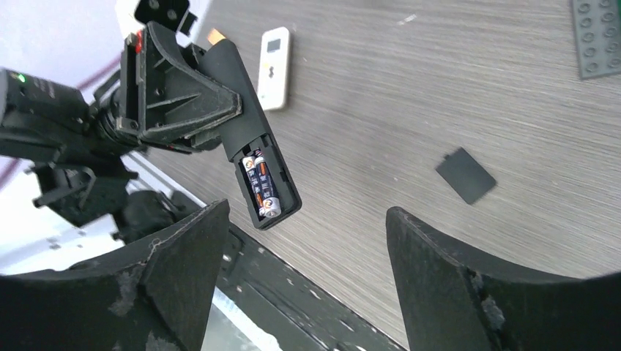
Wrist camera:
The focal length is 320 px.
Suppose you drive the end effector forward by 30 mm. Would you still come up short of the batteries at (265,186)? Yes
Report the depth value at the cover at (466,175). Give it in mm. The camera's distance to the cover at (466,175) comes out to 350 mm.
Is the batteries at (265,186) sitting left or right of the fingertips? From the hand's current position, the batteries at (265,186) are to the left.
The cover at (466,175) sits on which side of the fingers, left or right? To bring the tool in line with the cover at (466,175), nudge it right.
